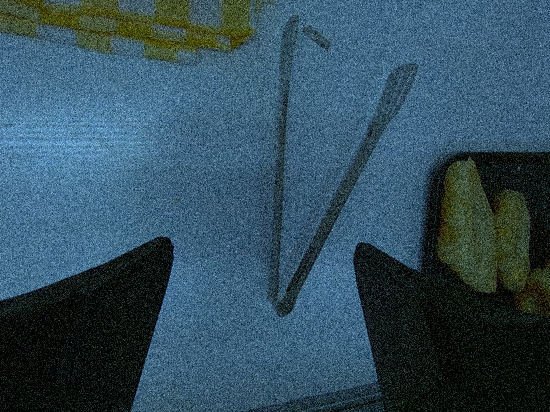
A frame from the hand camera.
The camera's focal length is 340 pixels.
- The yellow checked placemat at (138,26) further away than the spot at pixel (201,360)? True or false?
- false
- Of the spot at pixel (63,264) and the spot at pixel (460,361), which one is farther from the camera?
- The spot at pixel (63,264) is further away.
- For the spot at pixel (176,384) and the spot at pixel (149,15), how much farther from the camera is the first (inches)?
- Roughly 3.1 inches farther from the camera.
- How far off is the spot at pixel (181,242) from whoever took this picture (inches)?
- 12.2 inches or so.
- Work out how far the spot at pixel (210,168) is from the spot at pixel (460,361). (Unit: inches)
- Around 10.5 inches.
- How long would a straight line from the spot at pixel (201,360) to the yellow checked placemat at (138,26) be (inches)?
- It comes to 12.1 inches.
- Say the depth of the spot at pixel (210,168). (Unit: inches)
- 12.1 inches, roughly.
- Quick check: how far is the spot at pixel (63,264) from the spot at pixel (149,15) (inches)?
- 8.5 inches or so.
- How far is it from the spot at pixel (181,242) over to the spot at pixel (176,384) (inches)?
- approx 5.8 inches
